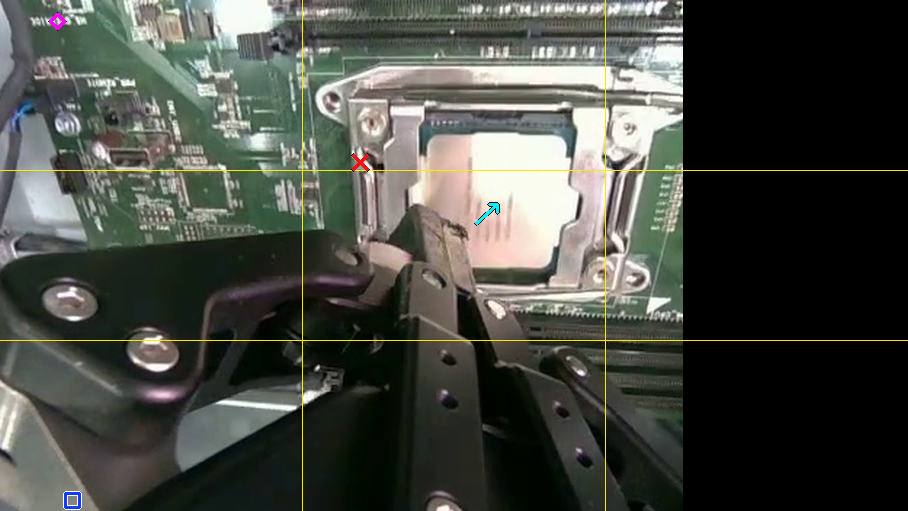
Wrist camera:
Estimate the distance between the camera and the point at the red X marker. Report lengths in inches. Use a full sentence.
Along the camera's viewing axis, the point at the red X marker is 7 in out.
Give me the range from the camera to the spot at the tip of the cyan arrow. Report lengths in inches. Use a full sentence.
Looking through the camera, the spot at the tip of the cyan arrow is about 7 in away.
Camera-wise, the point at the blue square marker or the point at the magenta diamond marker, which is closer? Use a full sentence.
Depth-wise, of the point at the blue square marker and the point at the magenta diamond marker, the nearer is the point at the blue square marker.
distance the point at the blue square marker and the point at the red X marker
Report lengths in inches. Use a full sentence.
A straight line from the point at the blue square marker to the point at the red X marker would be 5 in long.
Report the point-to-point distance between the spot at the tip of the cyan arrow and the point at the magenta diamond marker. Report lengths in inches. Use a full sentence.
The straight-line distance between the spot at the tip of the cyan arrow and the point at the magenta diamond marker is 6 in.
